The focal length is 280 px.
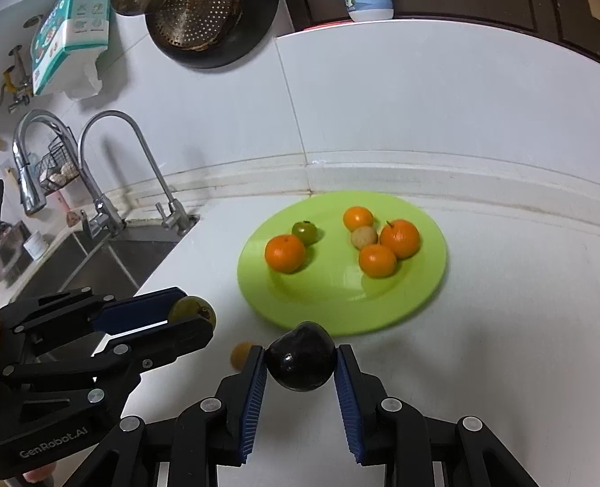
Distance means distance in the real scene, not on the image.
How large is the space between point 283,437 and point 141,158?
60.7 cm

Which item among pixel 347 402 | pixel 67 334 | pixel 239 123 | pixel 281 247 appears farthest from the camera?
pixel 239 123

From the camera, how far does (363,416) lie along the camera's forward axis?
0.065m

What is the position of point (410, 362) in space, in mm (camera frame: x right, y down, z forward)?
(86, 90, 186)

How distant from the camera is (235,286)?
0.301 m

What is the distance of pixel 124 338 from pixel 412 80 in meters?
0.373

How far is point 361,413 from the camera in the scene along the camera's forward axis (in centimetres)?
6.6

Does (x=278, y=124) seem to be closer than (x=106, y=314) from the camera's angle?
No

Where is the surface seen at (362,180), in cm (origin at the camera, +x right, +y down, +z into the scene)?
(8.9, -9.3, 38.6)

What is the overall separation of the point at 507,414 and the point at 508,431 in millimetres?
13

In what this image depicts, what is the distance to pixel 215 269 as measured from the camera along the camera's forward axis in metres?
0.334

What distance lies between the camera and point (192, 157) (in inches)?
19.10

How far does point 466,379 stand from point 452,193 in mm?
261

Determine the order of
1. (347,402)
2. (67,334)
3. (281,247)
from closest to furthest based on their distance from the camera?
(347,402), (67,334), (281,247)

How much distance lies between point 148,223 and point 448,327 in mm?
591

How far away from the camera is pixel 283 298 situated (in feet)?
0.834

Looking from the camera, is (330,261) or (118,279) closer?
(330,261)

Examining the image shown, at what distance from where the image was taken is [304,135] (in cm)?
38.8

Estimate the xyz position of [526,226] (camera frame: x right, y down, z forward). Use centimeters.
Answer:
(29.3, -3.4, 27.0)

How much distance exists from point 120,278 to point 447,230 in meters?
0.500

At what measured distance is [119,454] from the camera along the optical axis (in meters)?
0.044

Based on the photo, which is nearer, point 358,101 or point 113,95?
point 358,101

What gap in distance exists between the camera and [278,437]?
16.1 centimetres
